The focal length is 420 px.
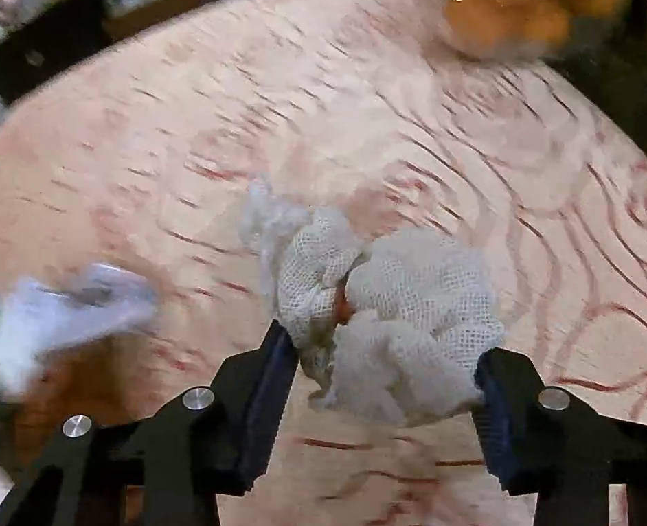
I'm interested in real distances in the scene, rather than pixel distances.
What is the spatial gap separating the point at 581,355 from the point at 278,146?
0.21 meters

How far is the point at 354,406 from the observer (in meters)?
0.11

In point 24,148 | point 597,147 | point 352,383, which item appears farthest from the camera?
point 24,148

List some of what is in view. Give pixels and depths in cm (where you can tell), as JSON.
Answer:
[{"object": "table", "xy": [312, 109], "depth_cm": 28.2}, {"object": "white mesh wad", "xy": [388, 308]}]

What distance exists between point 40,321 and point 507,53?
1.056 ft

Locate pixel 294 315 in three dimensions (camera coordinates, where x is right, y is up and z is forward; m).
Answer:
(-0.007, -0.014, 0.109)

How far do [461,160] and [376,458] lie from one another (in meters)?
0.16

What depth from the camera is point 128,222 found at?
0.26m

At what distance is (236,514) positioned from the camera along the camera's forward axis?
0.481 ft

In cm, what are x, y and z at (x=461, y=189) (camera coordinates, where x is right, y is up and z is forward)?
(7.1, 3.8, 21.0)

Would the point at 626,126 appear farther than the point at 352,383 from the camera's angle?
Yes

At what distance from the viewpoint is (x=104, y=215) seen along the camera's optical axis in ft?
0.90

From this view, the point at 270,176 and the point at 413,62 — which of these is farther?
the point at 413,62

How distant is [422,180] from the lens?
219 millimetres

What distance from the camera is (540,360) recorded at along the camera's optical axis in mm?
150

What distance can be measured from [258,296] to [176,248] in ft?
0.22

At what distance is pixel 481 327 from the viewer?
0.10m

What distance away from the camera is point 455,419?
148mm
